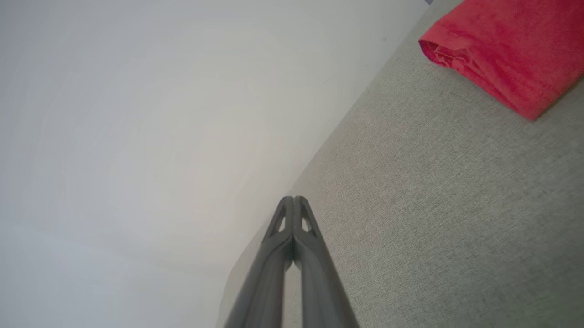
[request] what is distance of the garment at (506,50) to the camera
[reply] Approx. 139 millimeters.
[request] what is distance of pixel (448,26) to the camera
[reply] Approx. 179 millimeters.
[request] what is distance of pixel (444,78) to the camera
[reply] Approx. 214 millimeters.
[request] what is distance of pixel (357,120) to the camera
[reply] Approx. 332 millimeters.
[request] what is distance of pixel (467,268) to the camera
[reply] Approx. 138 millimeters.
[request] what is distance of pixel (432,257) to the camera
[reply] Approx. 159 millimeters.
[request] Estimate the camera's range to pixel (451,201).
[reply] Approx. 162 millimeters.
